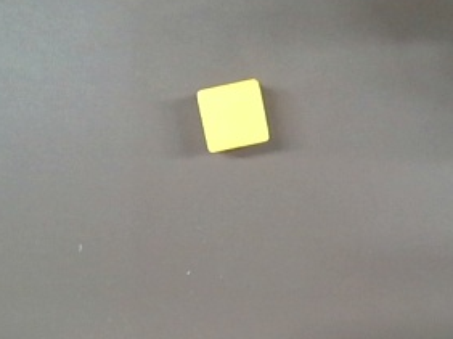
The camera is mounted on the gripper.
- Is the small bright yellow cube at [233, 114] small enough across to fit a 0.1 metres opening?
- Yes
